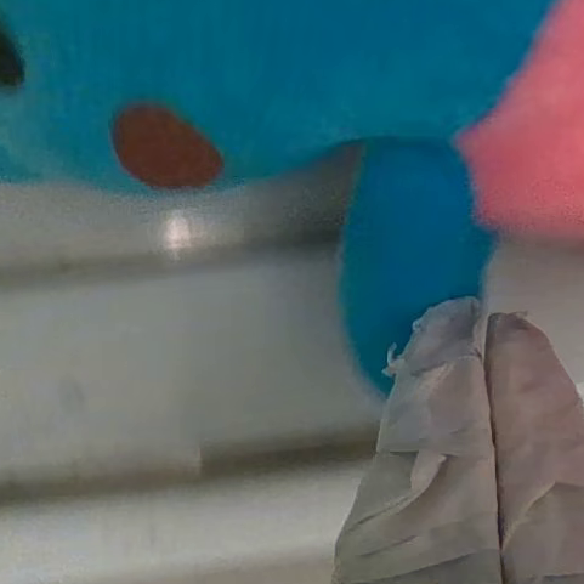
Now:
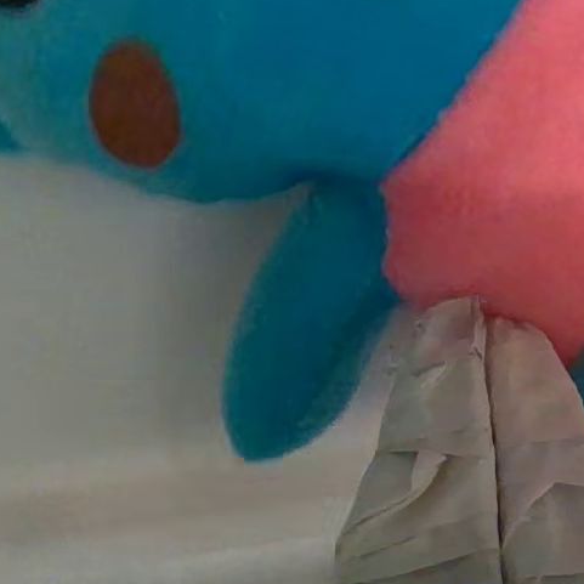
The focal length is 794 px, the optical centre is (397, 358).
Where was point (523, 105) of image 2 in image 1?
moved
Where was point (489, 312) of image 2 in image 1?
moved
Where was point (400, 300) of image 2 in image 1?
moved
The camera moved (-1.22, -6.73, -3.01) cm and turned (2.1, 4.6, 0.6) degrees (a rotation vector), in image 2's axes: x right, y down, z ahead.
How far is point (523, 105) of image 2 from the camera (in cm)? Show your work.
In image 1: it moved, so can't triangulate
Estimated depth ≈ 11.1 cm
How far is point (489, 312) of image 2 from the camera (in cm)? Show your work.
In image 1: it moved, so can't triangulate
Estimated depth ≈ 12.9 cm
